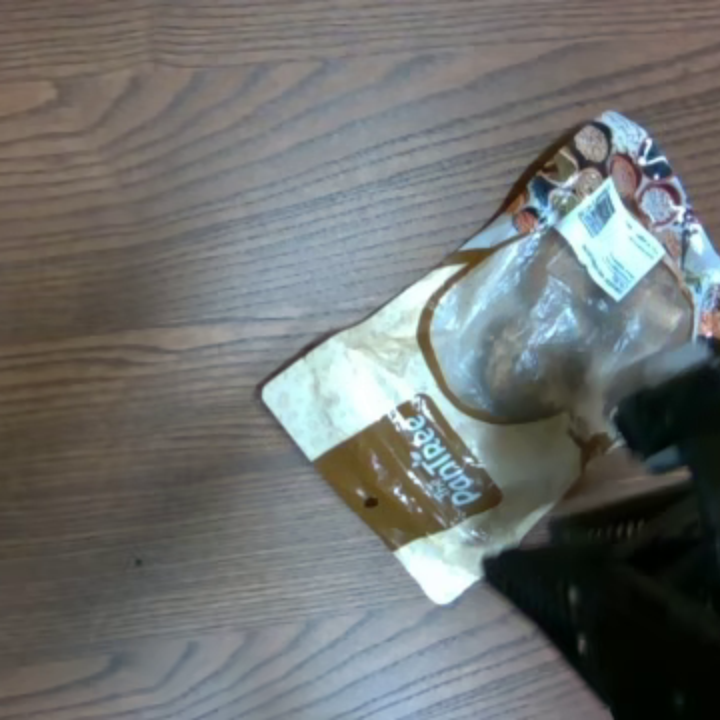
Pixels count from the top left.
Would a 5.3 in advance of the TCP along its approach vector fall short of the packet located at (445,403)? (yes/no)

yes

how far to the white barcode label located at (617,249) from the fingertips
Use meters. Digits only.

0.297

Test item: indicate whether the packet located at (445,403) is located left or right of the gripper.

right

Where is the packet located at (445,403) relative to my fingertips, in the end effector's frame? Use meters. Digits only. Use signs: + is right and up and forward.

0.079, -0.088, 0.210

